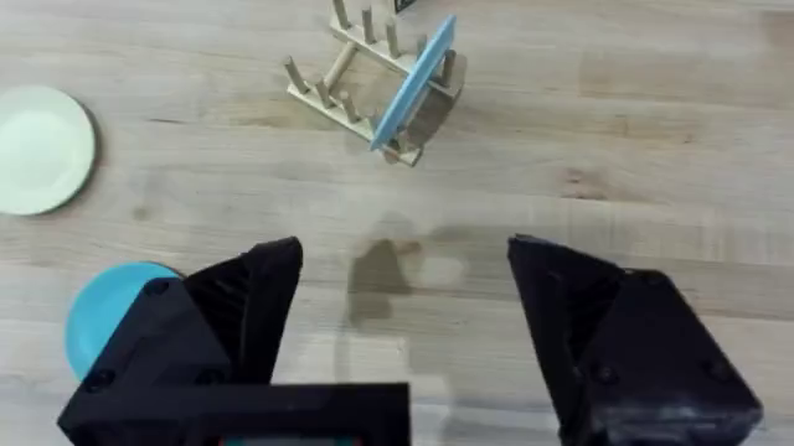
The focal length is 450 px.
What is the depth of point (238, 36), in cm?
41.1
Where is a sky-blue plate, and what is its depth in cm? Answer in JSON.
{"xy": [106, 297], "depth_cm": 38.2}
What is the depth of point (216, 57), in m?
0.409
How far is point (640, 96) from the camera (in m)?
0.399
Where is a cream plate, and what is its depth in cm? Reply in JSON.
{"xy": [45, 124], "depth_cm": 40.4}
